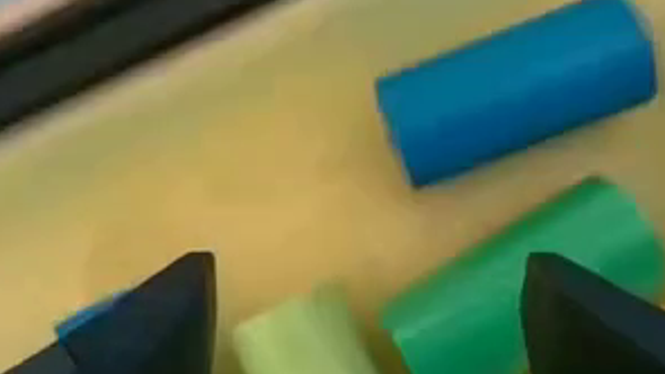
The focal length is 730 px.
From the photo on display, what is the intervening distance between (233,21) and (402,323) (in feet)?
0.30

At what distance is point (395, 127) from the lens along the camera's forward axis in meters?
0.17

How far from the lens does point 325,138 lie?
7.88 inches

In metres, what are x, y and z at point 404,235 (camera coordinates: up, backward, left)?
(-0.013, -0.197, -0.019)

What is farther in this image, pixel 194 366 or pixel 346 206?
pixel 346 206

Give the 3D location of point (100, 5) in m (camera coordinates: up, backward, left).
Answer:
(0.050, -0.197, 0.065)

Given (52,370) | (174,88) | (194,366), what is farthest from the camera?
(174,88)

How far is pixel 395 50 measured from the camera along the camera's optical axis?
0.20 meters

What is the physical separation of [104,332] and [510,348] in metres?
0.11

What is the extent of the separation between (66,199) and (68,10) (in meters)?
0.06

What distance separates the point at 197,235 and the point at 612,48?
11.4 cm

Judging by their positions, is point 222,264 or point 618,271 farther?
point 222,264

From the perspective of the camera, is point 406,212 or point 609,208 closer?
point 609,208

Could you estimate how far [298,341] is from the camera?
17.2 centimetres

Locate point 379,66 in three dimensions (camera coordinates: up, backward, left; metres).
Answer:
(0.033, -0.201, -0.012)

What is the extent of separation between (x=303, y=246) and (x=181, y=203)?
0.04 metres

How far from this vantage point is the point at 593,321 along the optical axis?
0.280 feet

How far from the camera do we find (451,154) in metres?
0.17

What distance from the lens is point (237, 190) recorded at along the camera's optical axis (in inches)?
7.89

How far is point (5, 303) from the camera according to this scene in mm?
169

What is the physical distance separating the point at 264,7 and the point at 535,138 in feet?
0.26

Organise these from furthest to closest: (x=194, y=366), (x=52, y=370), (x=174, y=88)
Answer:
1. (x=174, y=88)
2. (x=194, y=366)
3. (x=52, y=370)

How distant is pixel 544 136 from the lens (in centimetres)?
17.3
